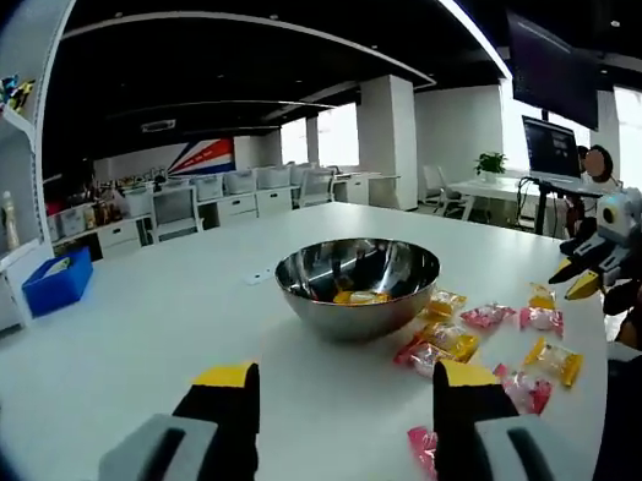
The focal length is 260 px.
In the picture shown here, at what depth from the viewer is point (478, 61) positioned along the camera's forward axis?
287.9 centimetres

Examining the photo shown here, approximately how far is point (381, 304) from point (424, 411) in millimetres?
113

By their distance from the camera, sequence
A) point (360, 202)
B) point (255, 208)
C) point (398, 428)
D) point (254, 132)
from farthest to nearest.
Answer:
point (254, 132) → point (360, 202) → point (255, 208) → point (398, 428)

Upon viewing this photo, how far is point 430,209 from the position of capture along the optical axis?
4.168m

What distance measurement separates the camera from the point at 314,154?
5964 millimetres

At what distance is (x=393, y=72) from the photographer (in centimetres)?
378.3

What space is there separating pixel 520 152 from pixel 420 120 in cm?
212.1

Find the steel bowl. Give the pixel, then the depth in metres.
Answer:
(357, 287), 0.362 metres

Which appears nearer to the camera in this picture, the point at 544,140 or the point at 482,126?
the point at 544,140

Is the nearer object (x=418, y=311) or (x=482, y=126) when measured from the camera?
(x=418, y=311)

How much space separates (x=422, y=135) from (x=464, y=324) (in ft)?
17.119

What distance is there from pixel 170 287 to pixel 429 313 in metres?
0.503

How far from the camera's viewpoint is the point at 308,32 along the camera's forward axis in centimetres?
236.4

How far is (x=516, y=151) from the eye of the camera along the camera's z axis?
10.746 feet

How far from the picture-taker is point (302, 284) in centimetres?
34.1

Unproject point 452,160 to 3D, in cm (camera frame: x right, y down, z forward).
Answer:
(245.4, -152.1, 426.2)

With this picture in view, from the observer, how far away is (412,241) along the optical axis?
0.649 meters

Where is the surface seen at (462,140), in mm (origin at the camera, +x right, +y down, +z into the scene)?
(2579, -1886, 4013)

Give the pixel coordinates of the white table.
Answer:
(130, 335)
